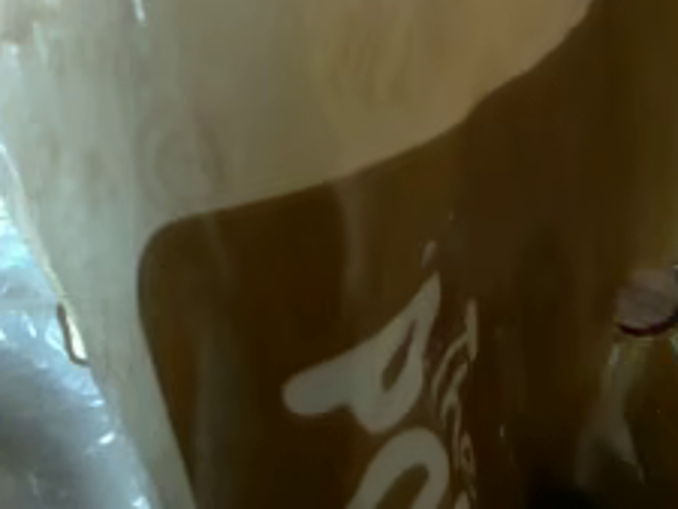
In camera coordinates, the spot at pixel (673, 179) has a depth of 8.5 centimetres.
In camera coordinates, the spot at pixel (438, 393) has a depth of 6.7 centimetres.
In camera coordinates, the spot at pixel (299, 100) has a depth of 5.7 centimetres.
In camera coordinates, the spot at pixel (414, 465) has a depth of 6.6 centimetres.
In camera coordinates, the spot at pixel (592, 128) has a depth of 8.0 centimetres.
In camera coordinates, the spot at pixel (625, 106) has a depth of 8.2 centimetres.
